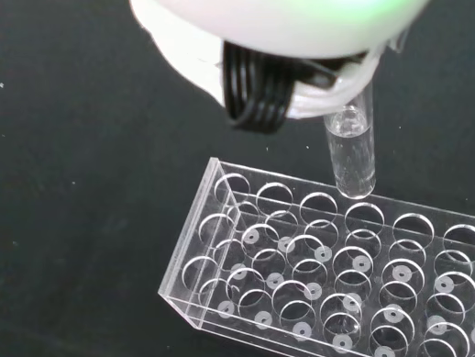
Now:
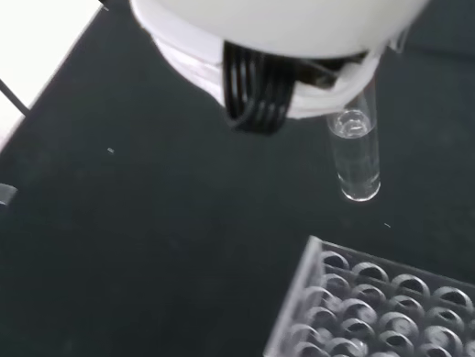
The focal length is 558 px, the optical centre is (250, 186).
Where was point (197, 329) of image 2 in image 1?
[101, 276]
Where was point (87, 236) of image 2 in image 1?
out of view
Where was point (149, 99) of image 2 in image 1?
[46, 29]
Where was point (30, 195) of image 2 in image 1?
out of view
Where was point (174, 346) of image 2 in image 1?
[76, 296]
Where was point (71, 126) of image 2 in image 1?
out of view
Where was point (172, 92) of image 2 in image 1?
[71, 19]
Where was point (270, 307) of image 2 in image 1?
hidden
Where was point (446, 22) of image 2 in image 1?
out of view
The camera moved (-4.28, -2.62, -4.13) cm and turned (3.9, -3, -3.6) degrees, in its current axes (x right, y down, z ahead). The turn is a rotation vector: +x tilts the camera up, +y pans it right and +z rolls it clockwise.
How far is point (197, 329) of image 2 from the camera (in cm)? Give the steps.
Same point in image 1: (101, 276)
Lens distortion: small
Without the rotation = (101, 276) rotated by (-3.9, 3, 3.6) degrees = (124, 305)
Parallax in x = 124 − 197 = -73 px
Pixels from centre = 124 − 250 = -126 px
Depth = (focal length × move right − pixels from centre × move ahead) ÷ parallax = (558 × (-4.28) − (-126) × (-4.13)) ÷ (-73) = (-2388.24 − 520.38) ÷ (-73) = -2908.62 ÷ (-73) = 39.8 cm
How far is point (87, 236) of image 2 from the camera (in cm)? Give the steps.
Same point in image 1: out of view, so can't triangulate
Depth ≈ 45.6 cm
